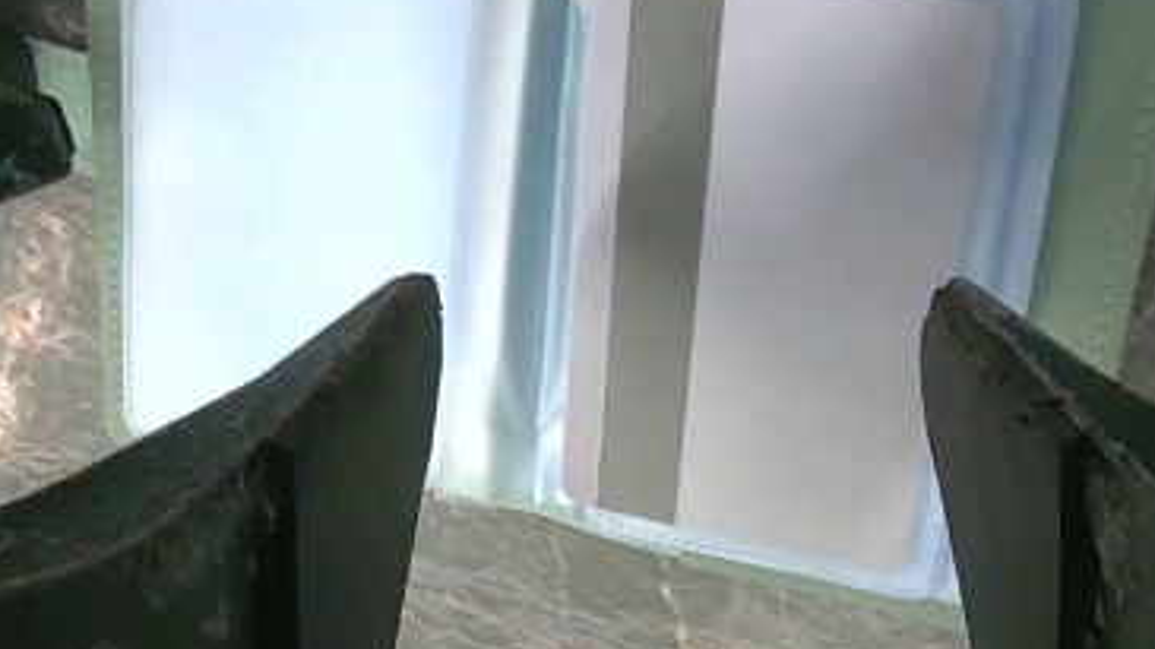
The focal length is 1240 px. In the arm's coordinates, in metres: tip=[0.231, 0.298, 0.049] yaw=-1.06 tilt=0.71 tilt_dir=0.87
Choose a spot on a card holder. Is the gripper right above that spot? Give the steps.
Card holder: at (688, 140)
Going straight down, the gripper lands at: (747, 229)
Error right in the picture ~ -0.009 m
Error up in the picture ~ 0.013 m
Picture right, in the arm's axes = (cos(yaw), sin(yaw)) = (cos(-1.06), sin(-1.06)) = (0.489, -0.872)
Picture up, in the arm's axes = (-sin(yaw), cos(yaw)) = (0.872, 0.489)
Move = error right * picture right + error up * picture up = -0.009 * (0.489, -0.872) + 0.013 * (0.872, 0.489) = (0.007, 0.014) m
New position = tip + move = (0.231, 0.298) + (0.007, 0.014) = (0.238, 0.312) m
Length of the move = sqrt(0.007**2 + 0.014**2) = 0.016 m
Lined up (within 0.02 m)? 0.016 < 0.02, so yes
